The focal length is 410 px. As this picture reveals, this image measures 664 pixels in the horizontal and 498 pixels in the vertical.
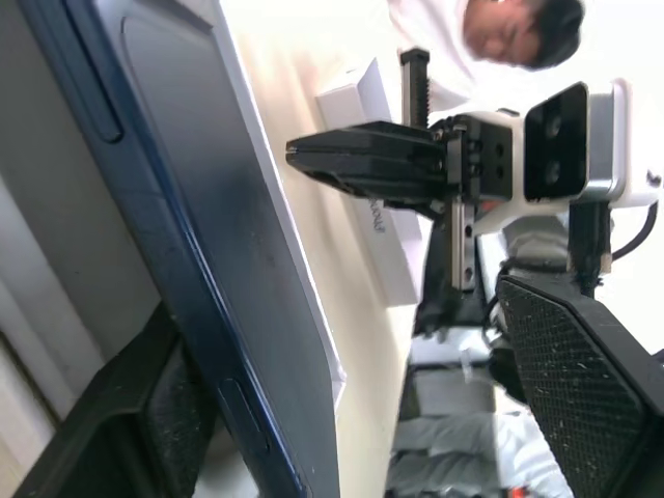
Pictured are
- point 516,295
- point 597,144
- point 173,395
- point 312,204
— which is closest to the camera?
point 173,395

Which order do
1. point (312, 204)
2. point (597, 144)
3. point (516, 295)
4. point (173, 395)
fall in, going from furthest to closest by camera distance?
point (312, 204) > point (597, 144) > point (516, 295) > point (173, 395)

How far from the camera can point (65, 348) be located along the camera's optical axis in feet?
0.25

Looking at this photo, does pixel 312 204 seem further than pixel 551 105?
Yes

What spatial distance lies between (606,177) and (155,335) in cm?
15.3

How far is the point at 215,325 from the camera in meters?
0.06

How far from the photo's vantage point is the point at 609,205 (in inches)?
6.03

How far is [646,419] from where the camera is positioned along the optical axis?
0.05 meters

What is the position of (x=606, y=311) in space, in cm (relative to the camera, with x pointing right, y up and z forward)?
(4.8, -1.1, 7.1)

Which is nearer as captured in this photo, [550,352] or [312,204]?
[550,352]

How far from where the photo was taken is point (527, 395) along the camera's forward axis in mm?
86

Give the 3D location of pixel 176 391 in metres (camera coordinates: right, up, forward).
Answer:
(-0.024, -0.022, 0.063)

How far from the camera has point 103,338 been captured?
8.3 cm

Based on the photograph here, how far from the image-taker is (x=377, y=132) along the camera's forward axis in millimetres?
169

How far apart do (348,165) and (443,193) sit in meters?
0.05

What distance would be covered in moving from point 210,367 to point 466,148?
0.497 ft

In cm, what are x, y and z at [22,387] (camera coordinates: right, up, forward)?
(-5.3, -2.3, 6.9)

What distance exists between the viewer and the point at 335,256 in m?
0.30

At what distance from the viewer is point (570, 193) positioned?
0.15m

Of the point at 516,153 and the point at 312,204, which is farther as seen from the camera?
the point at 312,204

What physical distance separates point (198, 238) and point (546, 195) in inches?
6.12

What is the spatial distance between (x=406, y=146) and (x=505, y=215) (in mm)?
59

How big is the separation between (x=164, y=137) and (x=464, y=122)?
152mm
